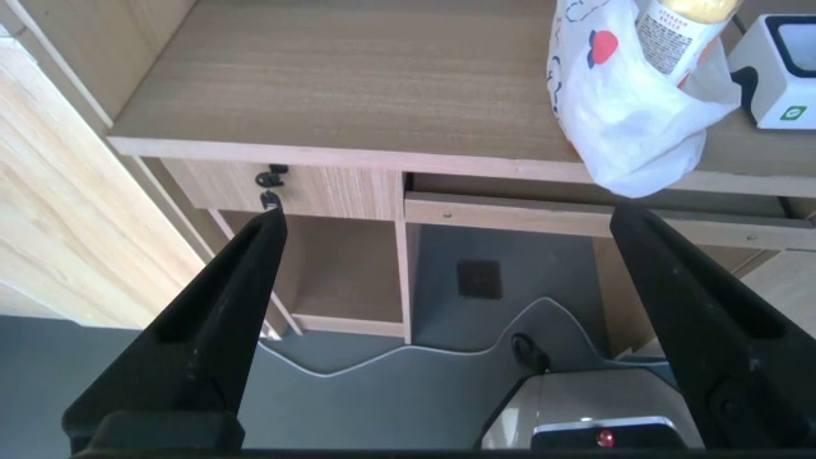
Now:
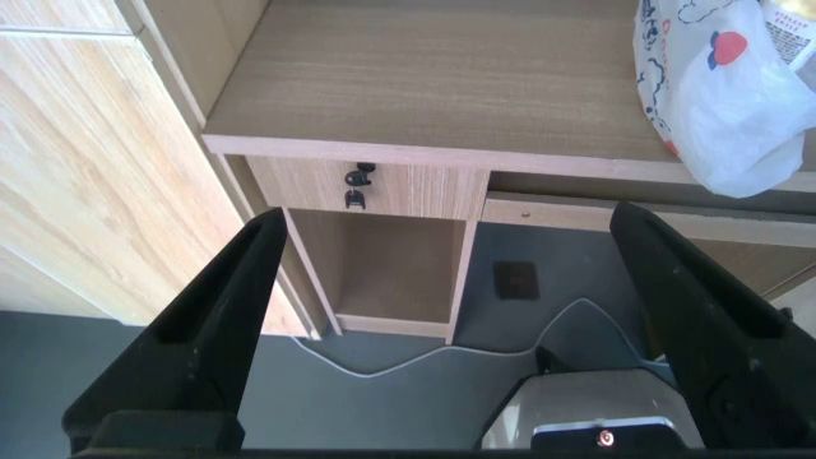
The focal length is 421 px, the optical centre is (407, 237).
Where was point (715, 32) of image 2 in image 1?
[593, 31]
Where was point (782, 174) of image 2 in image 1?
[675, 173]
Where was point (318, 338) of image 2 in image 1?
[278, 338]
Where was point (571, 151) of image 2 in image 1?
[473, 150]
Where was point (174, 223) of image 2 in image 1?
[105, 225]
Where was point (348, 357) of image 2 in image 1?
[308, 357]
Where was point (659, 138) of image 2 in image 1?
[564, 137]
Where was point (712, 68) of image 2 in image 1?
[590, 67]
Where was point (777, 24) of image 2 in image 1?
[661, 23]
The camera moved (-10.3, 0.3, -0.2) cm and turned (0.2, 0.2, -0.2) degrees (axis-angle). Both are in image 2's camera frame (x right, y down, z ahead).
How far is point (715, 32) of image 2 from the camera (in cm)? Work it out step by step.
Same point in image 1: (593, 31)
Lens distortion: small
Corrected for the turn = (593, 31) rotated by (-0.2, -0.2, 0.2) degrees = (592, 34)
Shift in x = 592 - 715 = -123 px
Pixels from centre = 592 - 407 = 185 px
Depth = (focal length * move right - pixels from centre * move ahead) / shift = (421 * (-10.3) - 185 * (-0.2)) / (-123) = (-4336.3 - (-37)) / (-123) = -4299.3 / (-123) = 35.0 cm
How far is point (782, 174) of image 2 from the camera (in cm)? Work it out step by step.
Same point in image 1: (675, 173)
Lens distortion: small
Corrected for the turn = (675, 173) rotated by (-0.2, -0.2, 0.2) degrees = (673, 176)
Shift in x = 673 - 782 = -109 px
Pixels from centre = 673 - 407 = 266 px
Depth = (focal length * move right - pixels from centre * move ahead) / shift = (421 * (-10.3) - 266 * (-0.2)) / (-109) = (-4336.3 - (-53.2)) / (-109) = -4283.1 / (-109) = 39.3 cm
